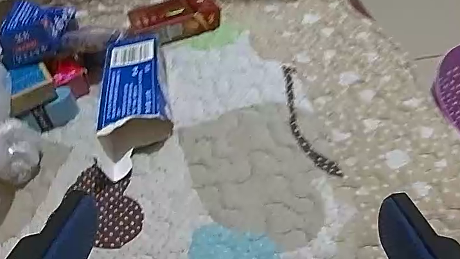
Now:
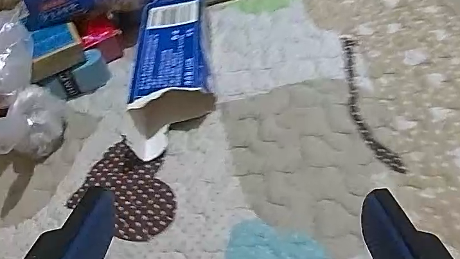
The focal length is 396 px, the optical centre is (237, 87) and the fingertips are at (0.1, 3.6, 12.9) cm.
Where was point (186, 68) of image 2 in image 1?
[146, 98]
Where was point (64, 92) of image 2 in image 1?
[39, 125]
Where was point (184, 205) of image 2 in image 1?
[150, 215]
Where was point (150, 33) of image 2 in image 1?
[112, 70]
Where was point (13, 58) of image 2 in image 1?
out of view
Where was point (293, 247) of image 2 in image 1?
[247, 243]
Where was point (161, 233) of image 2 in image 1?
[132, 240]
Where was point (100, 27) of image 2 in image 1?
[68, 66]
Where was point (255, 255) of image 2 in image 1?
[215, 253]
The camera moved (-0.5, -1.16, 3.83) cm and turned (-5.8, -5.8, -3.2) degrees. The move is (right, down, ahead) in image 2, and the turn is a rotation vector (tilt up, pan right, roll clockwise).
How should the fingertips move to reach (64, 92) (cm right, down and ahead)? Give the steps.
Match in image 1: (39, 125)
Lens distortion: too large to triangulate
Depth ≈ 28.9 cm
Right of the camera ≈ -13.5 cm
Down from the camera ≈ 0.4 cm
Offset = (right, down, depth) - fingertips = (-13.5, 0.4, 28.9) - (0.1, 3.6, 12.9) = (-13.6, -3.2, 16.0) cm
Between the fingers? no
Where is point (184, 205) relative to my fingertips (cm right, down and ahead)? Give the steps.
Match in image 1: (150, 215)
Lens distortion: too large to triangulate
Depth ≈ 21.9 cm
Right of the camera ≈ -3.1 cm
Down from the camera ≈ 6.8 cm
Offset = (right, down, depth) - fingertips = (-3.1, 6.8, 21.9) - (0.1, 3.6, 12.9) = (-3.2, 3.2, 9.0) cm
Between the fingers? no
